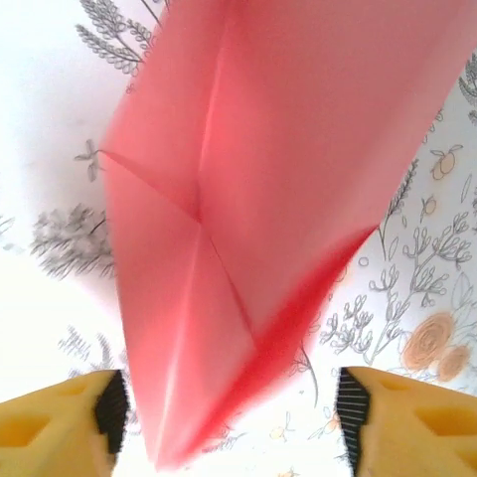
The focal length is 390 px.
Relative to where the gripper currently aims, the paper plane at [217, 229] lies 0 centimeters to the left and 2 centimeters up.
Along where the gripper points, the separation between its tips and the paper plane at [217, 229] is 5 centimeters.
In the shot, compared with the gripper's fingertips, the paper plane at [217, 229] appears higher.
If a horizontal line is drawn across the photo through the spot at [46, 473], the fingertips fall above it.
